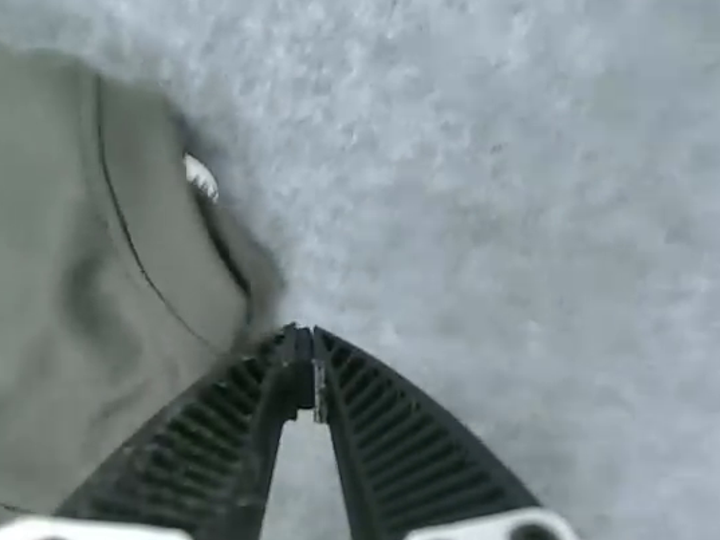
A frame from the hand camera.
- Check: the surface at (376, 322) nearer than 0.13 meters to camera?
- Nope
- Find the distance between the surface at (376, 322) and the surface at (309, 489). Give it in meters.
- About 0.06 meters
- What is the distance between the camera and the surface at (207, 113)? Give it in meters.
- About 0.18 meters
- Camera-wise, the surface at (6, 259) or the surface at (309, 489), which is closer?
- The surface at (6, 259)
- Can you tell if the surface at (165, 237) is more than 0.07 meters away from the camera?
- Yep
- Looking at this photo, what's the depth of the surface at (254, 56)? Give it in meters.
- About 0.18 meters
